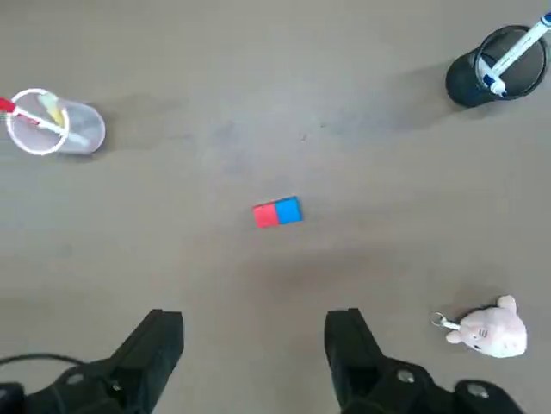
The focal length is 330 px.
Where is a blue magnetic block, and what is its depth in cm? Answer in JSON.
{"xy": [287, 207], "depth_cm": 52.1}
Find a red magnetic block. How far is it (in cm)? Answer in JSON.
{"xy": [264, 213], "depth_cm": 52.6}
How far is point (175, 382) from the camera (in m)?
0.62
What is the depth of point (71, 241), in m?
0.59
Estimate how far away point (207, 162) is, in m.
0.55
